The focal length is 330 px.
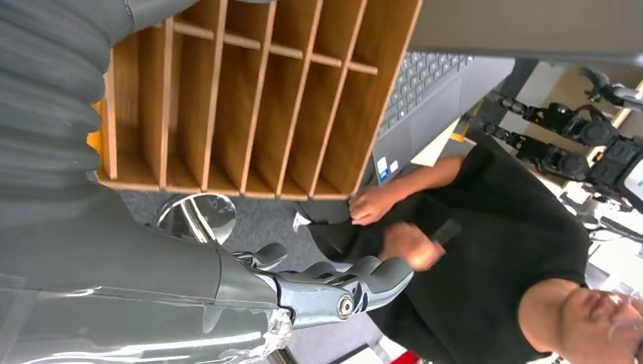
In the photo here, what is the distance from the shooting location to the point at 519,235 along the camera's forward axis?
2.154ft

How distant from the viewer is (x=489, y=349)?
61.2cm

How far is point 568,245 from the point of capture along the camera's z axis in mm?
618

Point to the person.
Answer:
(485, 251)

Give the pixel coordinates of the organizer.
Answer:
(243, 99)
